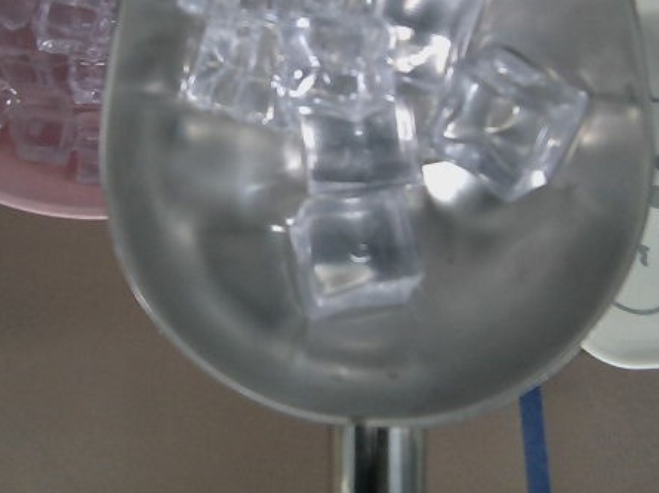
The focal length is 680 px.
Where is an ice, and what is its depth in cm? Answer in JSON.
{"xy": [507, 123], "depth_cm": 14.1}
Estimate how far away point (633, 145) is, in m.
0.15
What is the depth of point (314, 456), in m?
0.30
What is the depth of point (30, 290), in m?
0.31
